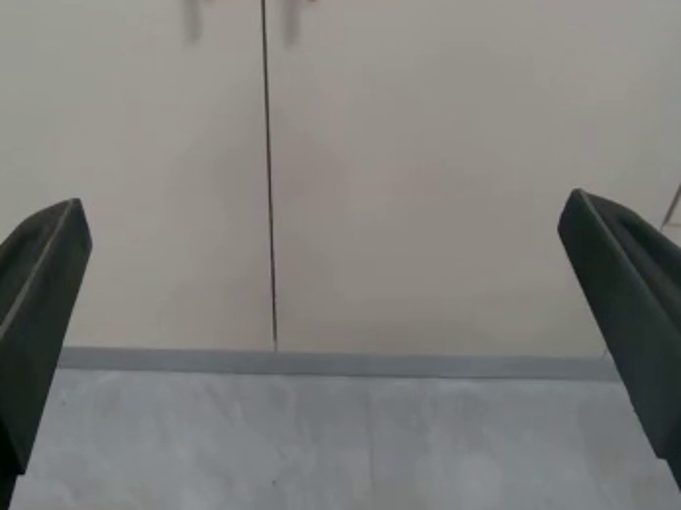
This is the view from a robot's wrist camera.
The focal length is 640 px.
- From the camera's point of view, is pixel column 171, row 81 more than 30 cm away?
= yes
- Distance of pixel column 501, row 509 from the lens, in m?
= 0.767
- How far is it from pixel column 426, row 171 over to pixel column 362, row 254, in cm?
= 11.9
